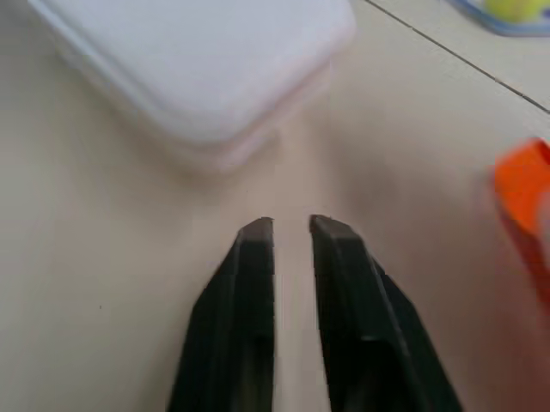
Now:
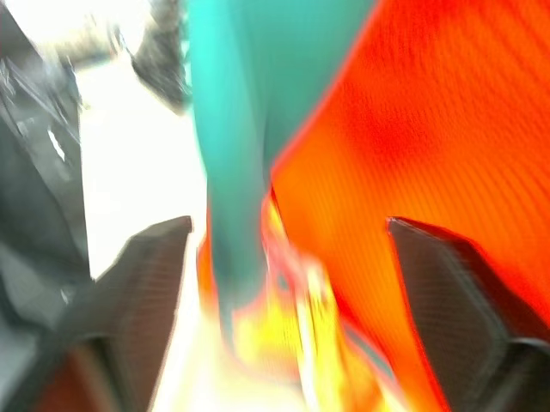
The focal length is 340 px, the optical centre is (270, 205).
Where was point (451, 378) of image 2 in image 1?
on the gripper
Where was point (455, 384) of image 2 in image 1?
on the gripper
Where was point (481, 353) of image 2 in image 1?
on the gripper
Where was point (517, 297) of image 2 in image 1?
on the gripper
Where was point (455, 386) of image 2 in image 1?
on the gripper
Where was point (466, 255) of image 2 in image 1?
on the gripper
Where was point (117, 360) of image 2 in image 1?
on the gripper
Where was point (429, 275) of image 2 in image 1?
on the gripper
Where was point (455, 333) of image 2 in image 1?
on the gripper
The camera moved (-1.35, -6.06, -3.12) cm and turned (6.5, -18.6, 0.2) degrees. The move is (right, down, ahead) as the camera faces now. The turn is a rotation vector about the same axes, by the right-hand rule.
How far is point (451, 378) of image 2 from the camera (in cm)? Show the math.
In image 1: it moves with the camera, so can't triangulate
Depth by eye ≈ 7.0 cm
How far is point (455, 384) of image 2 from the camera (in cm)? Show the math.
In image 1: it moves with the camera, so can't triangulate
Depth by eye ≈ 6.9 cm
